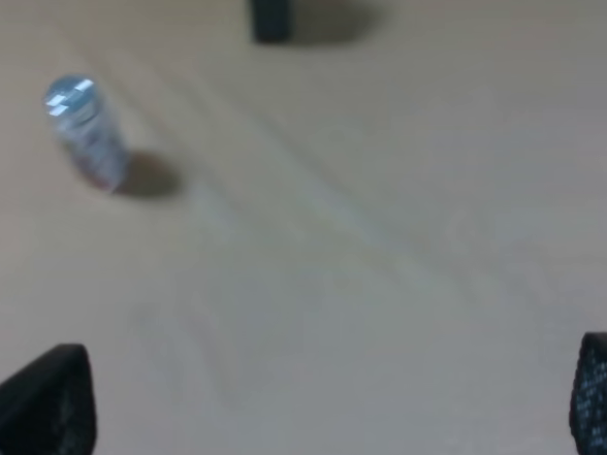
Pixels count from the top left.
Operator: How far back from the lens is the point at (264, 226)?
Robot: Maybe 0.46 meters.
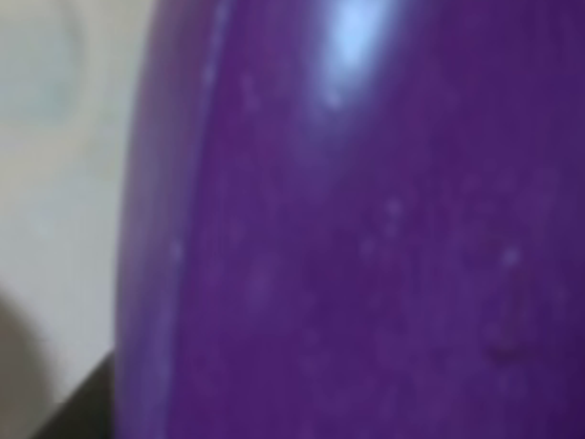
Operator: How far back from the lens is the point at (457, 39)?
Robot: Maybe 0.07 meters.
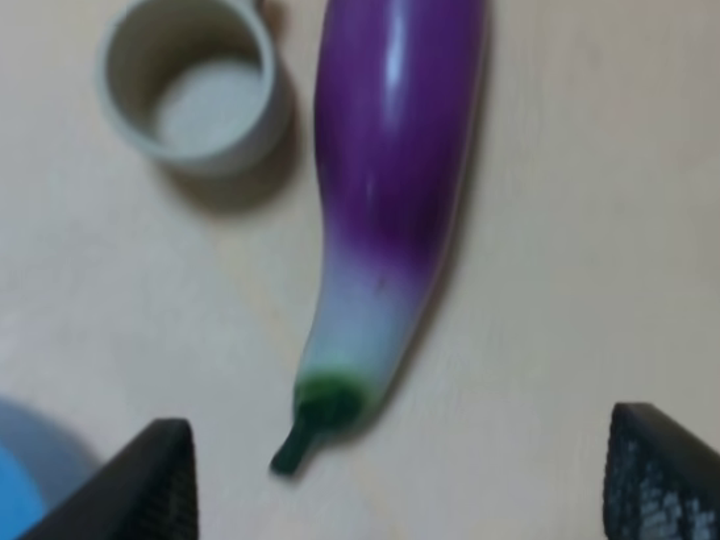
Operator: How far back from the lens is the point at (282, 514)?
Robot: Maybe 0.27 meters.
